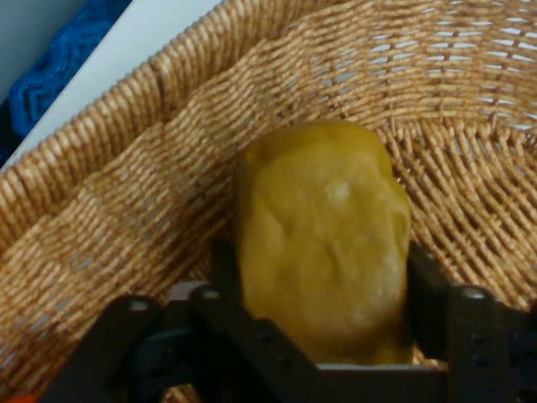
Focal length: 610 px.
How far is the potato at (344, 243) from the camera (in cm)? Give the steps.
Physical size ≈ 4.3 cm
Opposite edges: (237, 245), (410, 242)
Size in pixels = √((410 - 237)² + (245 - 242)²) = 173 px
Distance from the camera = focal length · physical size / size in pixels = 610 · 4.3 / 173 = 15.2 cm
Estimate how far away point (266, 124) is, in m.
0.215
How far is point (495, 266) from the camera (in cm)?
22.3
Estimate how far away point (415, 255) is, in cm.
15.7
